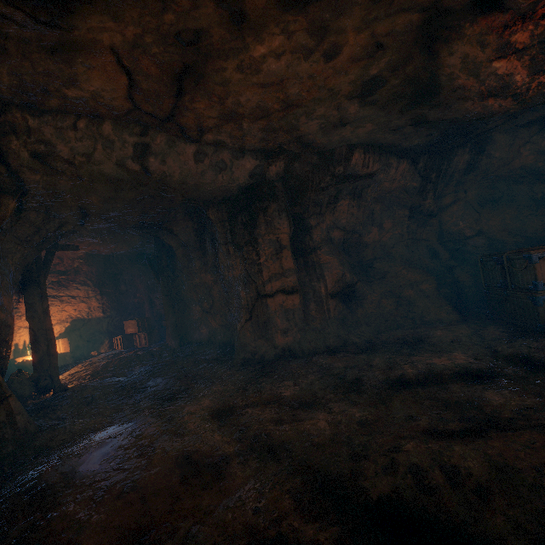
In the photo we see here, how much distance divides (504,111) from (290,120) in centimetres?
427

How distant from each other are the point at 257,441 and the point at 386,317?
5920mm

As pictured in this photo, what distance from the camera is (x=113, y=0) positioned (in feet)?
9.20

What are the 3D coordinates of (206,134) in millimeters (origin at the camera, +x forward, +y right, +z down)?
(5605, -1358, -2829)

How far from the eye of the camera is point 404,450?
105 inches

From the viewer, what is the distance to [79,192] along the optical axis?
5816 millimetres

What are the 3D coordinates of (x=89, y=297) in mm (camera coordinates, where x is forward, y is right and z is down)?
(12477, -8363, 1150)

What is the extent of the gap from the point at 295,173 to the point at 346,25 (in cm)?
374

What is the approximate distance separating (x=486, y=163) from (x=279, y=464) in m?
10.3

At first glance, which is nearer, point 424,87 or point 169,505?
point 169,505

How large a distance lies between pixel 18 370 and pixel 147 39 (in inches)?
354

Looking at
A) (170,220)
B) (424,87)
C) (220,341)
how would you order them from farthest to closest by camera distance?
(220,341) → (170,220) → (424,87)

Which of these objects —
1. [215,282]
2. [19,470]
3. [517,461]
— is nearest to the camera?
[517,461]

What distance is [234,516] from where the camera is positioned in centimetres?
235

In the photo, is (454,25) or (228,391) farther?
(228,391)

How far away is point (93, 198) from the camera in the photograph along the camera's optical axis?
20.4 feet

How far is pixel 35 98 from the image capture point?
3994 mm

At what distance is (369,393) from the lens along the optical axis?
4262 mm

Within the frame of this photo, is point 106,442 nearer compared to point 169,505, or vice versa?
point 169,505

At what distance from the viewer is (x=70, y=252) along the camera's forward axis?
11.0 meters

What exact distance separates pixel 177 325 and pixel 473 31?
1205 centimetres

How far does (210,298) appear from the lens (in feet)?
31.1

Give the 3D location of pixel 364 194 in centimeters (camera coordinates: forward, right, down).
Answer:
(854, 287, -244)
